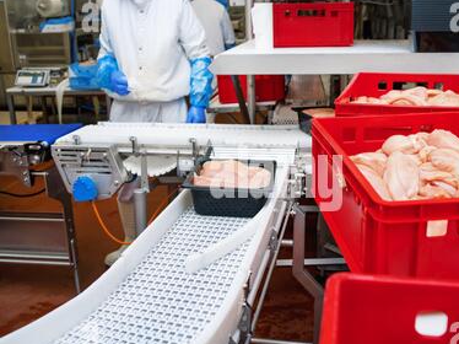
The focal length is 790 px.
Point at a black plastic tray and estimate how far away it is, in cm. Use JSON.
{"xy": [231, 195], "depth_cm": 206.1}
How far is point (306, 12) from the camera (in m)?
2.44
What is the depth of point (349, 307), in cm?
147.7
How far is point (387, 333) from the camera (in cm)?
149.3
